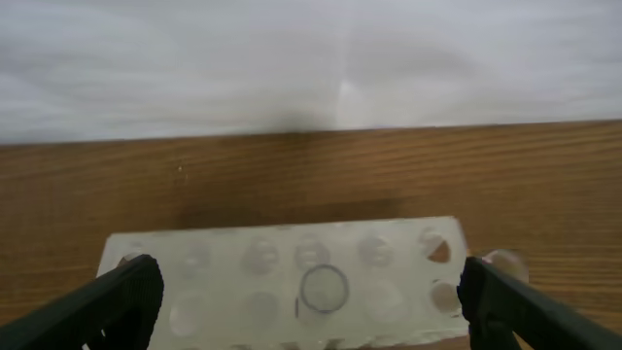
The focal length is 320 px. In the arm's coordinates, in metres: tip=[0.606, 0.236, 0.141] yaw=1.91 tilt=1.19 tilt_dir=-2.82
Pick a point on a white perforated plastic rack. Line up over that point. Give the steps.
White perforated plastic rack: at (337, 285)
Going straight down, the gripper lands at: (313, 311)
Error right in the picture ~ 0.012 m
Error up in the picture ~ 0.012 m
Picture right, in the arm's axes = (cos(yaw), sin(yaw)) = (cos(1.91), sin(1.91)) = (-0.333, 0.943)
Picture up, in the arm's axes = (-sin(yaw), cos(yaw)) = (-0.943, -0.333)
Move = error right * picture right + error up * picture up = 0.012 * (-0.333, 0.943) + 0.012 * (-0.943, -0.333) = (-0.015, 0.007) m
Target = tip + move = (0.606, 0.236) + (-0.015, 0.007) = (0.591, 0.243) m
Distance to move = sqrt((-0.015)**2 + 0.007**2) = 0.017 m
Lined up already (within 0.02 m)? 0.017 < 0.02, so yes
